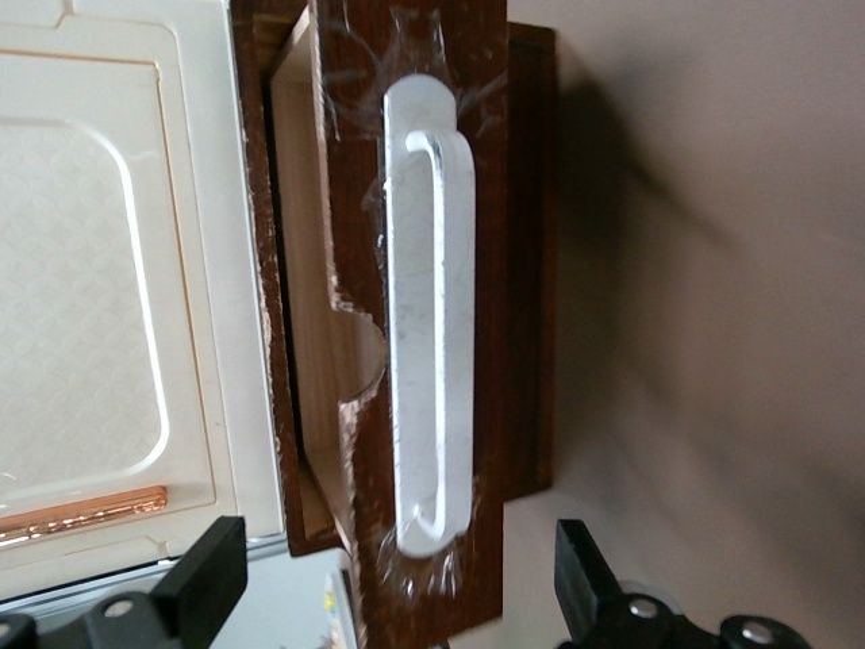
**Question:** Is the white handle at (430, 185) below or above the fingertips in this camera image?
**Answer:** above

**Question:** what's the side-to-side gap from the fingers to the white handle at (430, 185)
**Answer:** right 1.0cm

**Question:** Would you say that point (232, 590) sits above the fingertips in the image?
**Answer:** no

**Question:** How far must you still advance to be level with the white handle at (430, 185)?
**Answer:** 5.2cm

